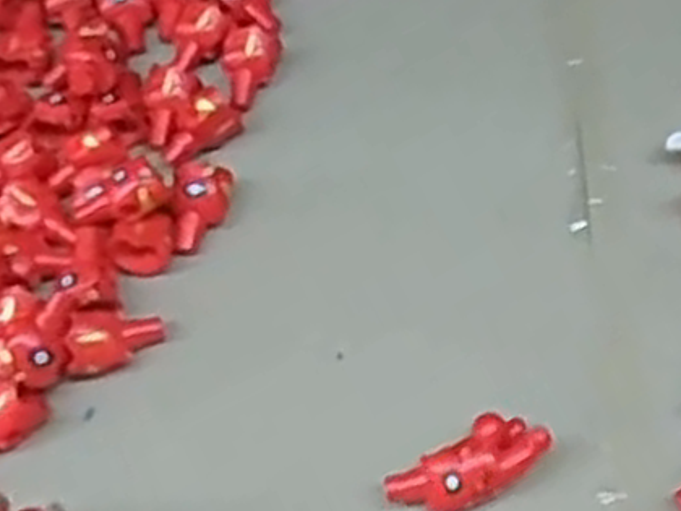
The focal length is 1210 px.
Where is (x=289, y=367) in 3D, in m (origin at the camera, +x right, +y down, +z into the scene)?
(-0.013, 0.031, 0.352)

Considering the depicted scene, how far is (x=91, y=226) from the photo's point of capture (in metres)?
0.37

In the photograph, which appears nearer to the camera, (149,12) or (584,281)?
(584,281)

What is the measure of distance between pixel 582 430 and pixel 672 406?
0.03m

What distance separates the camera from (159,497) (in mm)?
339

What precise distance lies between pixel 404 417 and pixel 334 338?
0.03m

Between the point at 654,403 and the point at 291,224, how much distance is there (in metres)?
0.12

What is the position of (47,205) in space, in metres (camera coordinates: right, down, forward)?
(-0.083, -0.015, 0.378)

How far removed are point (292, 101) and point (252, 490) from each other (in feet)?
0.41

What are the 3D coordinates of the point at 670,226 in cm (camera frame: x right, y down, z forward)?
(9.7, -0.8, 35.0)

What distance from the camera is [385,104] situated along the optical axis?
0.39 m

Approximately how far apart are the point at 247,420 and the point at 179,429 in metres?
0.02

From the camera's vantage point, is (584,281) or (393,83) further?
(393,83)

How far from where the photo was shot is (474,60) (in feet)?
1.27

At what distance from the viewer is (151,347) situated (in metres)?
0.36

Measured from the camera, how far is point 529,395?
33.5 centimetres

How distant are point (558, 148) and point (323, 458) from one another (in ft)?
0.38

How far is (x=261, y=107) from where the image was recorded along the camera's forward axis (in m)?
0.39

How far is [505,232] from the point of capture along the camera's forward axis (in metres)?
0.36

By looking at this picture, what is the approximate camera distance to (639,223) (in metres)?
0.35
